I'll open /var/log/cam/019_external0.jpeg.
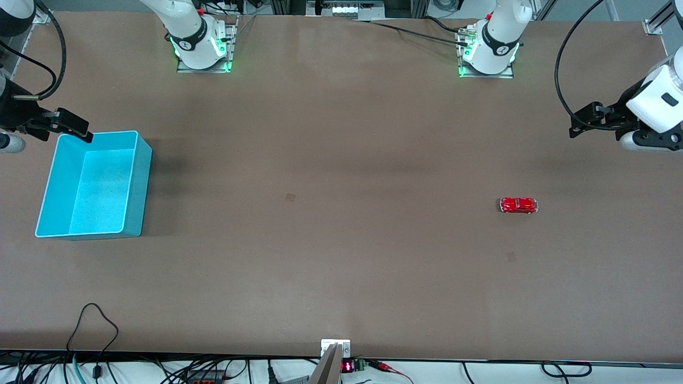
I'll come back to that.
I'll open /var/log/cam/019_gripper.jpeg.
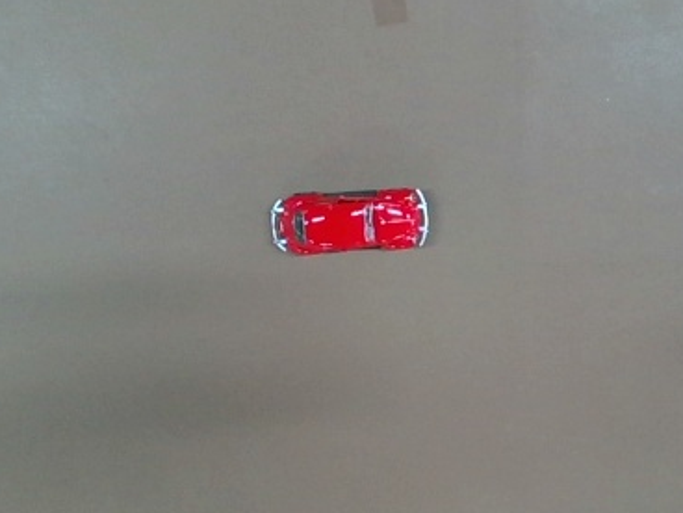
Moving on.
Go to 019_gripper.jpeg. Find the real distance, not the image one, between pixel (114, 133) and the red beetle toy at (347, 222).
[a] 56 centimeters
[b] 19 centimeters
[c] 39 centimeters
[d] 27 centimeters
b
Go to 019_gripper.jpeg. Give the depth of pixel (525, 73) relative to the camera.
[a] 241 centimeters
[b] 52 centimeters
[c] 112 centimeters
b
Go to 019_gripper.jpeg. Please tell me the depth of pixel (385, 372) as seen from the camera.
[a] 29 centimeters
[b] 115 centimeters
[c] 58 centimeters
c
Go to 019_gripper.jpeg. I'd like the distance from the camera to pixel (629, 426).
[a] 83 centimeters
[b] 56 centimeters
b
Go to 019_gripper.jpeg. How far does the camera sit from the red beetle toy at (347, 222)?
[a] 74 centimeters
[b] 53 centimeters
b
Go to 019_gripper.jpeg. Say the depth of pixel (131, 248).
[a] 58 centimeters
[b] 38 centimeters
a
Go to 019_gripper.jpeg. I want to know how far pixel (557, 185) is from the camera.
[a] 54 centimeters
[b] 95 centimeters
a
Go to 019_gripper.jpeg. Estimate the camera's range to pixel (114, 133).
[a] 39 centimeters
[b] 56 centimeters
b
